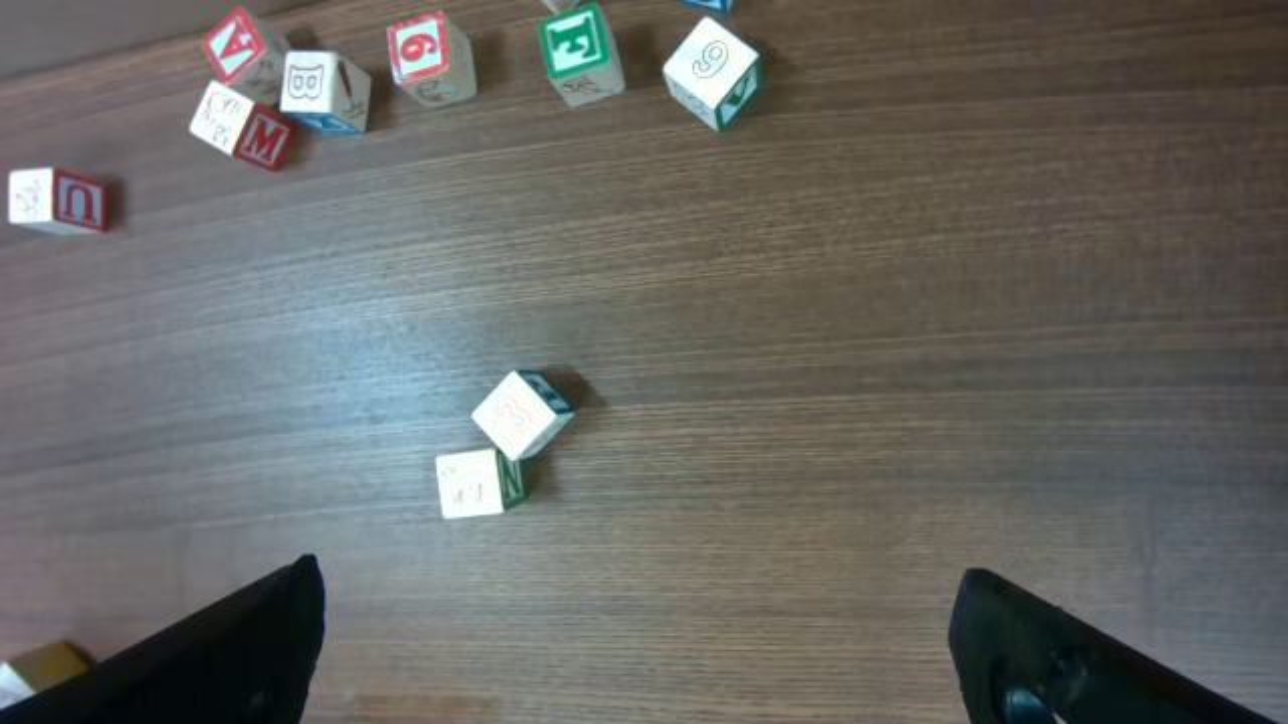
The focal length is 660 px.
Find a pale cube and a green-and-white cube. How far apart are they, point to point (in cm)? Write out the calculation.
Pale cube: at (431, 51), depth ≈ 30.7 cm
Green-and-white cube: at (479, 479), depth ≈ 29.7 cm
Difference in the image plane ≈ 20.2 cm
Depth difference = 30.7 - 29.7 = 1.0 cm
Total distance = √(difference in the image plane² + depth difference²) = √(20.2² + 1.0²) = 20.2 cm
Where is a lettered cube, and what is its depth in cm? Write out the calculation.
Pixel: (578, 47)
Opposite edges: (547, 67), (614, 45)
Size in the image = √((614 - 547)² + (67 - 45)²) = 71 px
Physical size ≈ 3.2 cm
Depth = focal length × physical size / size in the image = 660 × 3.2 / 71 = 29.7 cm
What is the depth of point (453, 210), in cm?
33.6
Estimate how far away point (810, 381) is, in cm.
29.9
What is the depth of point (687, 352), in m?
0.310
